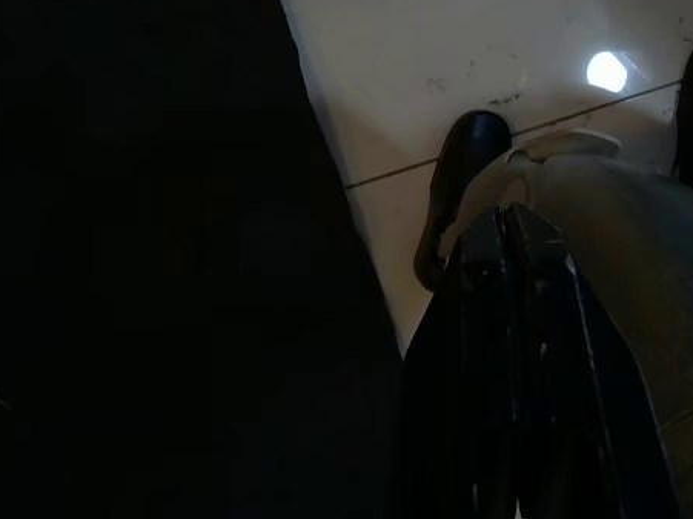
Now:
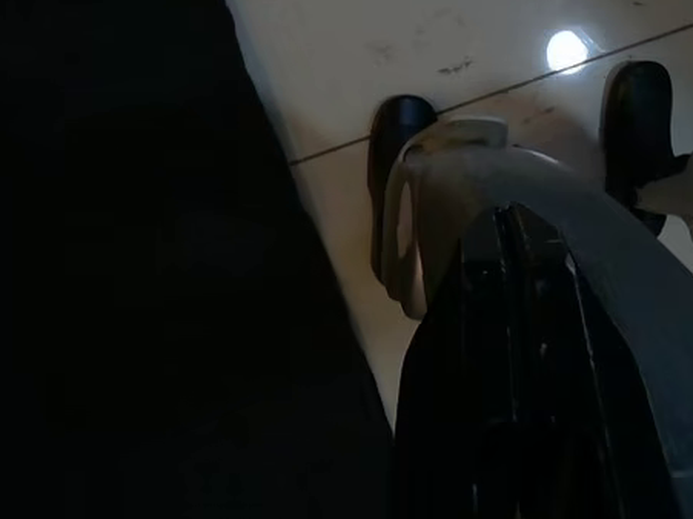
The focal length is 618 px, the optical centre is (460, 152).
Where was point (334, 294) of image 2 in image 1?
[382, 313]
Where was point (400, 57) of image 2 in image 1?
[452, 87]
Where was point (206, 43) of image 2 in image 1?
[272, 71]
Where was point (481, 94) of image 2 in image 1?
[530, 124]
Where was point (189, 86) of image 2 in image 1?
[255, 111]
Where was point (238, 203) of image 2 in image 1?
[296, 222]
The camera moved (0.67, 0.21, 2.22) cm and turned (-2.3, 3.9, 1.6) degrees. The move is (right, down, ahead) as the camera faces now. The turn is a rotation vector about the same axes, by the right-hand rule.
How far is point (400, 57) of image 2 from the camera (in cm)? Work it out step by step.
Same point in image 1: (452, 87)
Lens distortion: small
Corrected for the turn = (452, 87) rotated by (2.3, -3.9, -1.6) degrees = (407, 62)
Shift in x = 407 - 400 = 7 px, too small to triangulate
Depth by eye ≈ 59.9 cm
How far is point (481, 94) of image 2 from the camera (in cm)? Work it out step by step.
Same point in image 1: (530, 124)
Lens distortion: small
Corrected for the turn = (530, 124) rotated by (2.3, -3.9, -1.6) degrees = (487, 98)
Shift in x = 487 - 481 = 6 px, too small to triangulate
Depth by eye ≈ 62.1 cm
